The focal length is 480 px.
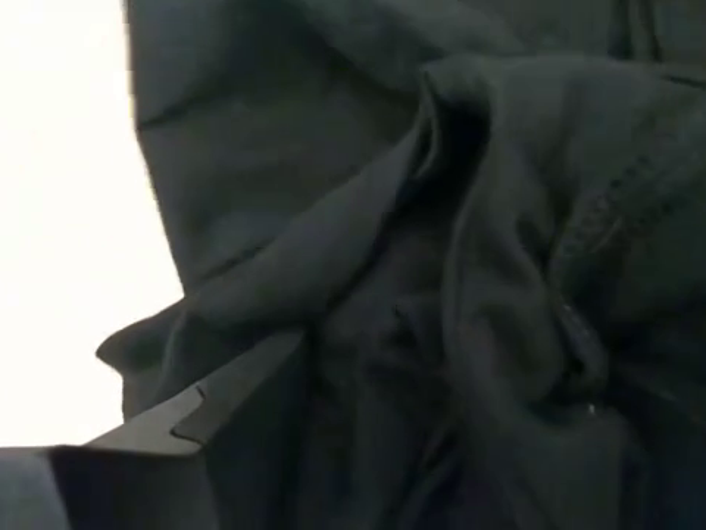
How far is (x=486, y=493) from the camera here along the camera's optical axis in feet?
0.269

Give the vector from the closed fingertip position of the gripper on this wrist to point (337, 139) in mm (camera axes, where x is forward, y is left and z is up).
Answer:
(7, 24, 49)

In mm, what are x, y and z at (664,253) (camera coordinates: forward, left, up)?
(77, -54, 2)

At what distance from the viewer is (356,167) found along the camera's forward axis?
0.111m

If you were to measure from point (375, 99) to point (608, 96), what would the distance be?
0.170 feet

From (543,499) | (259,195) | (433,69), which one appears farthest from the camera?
(259,195)

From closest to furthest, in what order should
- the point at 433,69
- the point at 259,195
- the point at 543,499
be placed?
the point at 543,499, the point at 433,69, the point at 259,195

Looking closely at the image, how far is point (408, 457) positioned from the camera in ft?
0.290

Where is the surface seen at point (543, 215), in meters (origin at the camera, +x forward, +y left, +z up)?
(0.080, -0.033, 0.009)

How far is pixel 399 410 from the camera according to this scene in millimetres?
90

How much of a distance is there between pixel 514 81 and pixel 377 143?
36 mm

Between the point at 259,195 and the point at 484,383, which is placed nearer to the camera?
the point at 484,383

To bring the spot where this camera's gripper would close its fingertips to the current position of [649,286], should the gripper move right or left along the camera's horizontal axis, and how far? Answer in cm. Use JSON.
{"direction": "right", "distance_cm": 3.1}

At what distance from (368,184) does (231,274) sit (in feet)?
0.117

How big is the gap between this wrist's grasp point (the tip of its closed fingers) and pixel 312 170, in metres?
0.052

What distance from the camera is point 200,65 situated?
4.56 inches

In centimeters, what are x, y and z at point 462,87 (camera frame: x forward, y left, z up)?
(8.8, -2.1, 3.3)

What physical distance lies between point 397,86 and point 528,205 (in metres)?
0.046

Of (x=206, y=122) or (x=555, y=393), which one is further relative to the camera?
(x=206, y=122)

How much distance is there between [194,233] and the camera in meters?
0.117

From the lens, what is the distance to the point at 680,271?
7.7 centimetres

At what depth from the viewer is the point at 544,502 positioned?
7.2 cm

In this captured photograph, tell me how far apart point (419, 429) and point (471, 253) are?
0.113 ft

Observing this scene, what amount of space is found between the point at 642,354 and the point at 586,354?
19 mm

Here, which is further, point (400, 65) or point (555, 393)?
point (400, 65)

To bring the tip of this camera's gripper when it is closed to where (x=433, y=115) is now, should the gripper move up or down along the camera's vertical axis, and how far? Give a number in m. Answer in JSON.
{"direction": "up", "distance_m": 0.048}

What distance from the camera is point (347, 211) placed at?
0.096 m
